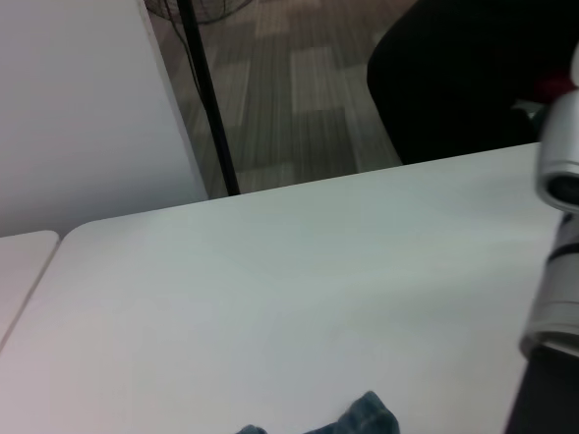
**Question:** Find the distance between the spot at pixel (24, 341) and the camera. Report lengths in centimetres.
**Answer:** about 53.3 cm

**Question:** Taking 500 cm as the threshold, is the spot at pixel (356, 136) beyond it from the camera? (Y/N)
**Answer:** N

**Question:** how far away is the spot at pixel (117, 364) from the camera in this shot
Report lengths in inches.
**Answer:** about 19.0 in

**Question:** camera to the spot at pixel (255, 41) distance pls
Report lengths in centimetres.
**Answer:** about 328.4 cm

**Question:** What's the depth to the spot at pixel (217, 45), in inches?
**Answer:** about 133.4 in

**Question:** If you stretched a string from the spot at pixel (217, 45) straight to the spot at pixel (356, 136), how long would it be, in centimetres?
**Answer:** about 159.2 cm

